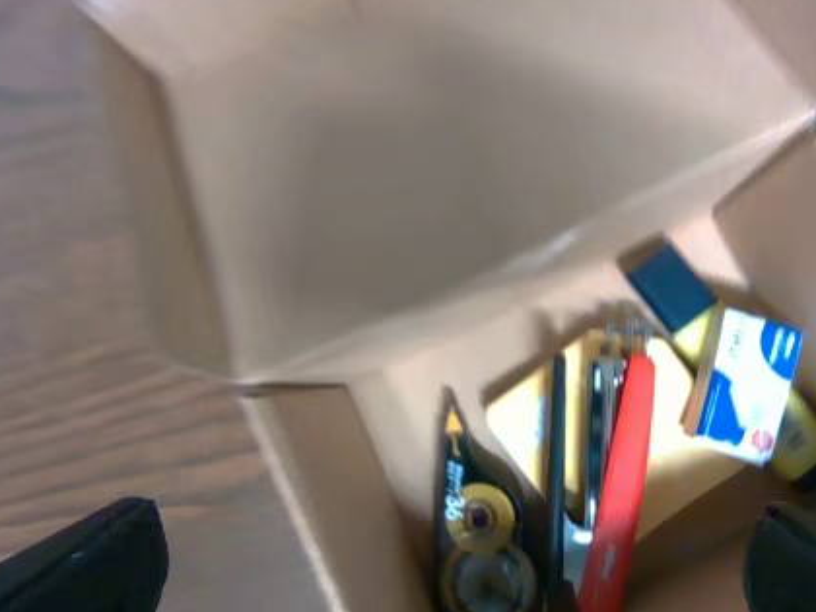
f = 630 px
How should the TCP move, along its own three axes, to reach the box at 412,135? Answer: 12 millimeters to the left, 33 millimeters up and 142 millimeters forward.
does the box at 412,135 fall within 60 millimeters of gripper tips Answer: Nope.
